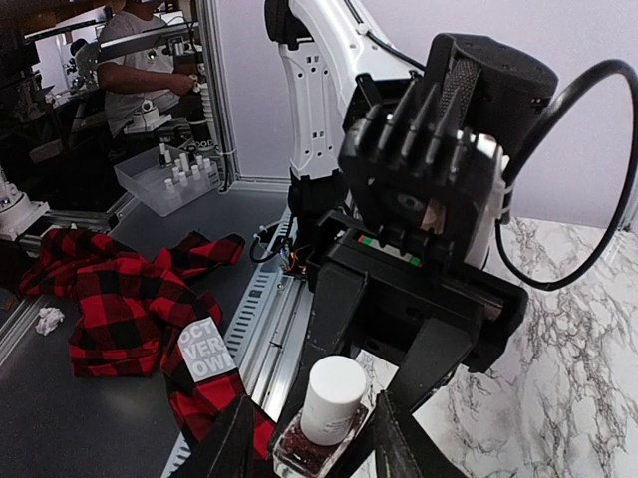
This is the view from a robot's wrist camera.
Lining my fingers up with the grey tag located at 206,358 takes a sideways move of 11.5 centimeters left.
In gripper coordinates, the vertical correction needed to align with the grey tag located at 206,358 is 19.0 centimeters down.
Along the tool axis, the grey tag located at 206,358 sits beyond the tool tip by 19.9 centimeters.
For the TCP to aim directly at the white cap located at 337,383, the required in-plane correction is 0.6 centimeters right and 1.5 centimeters up.
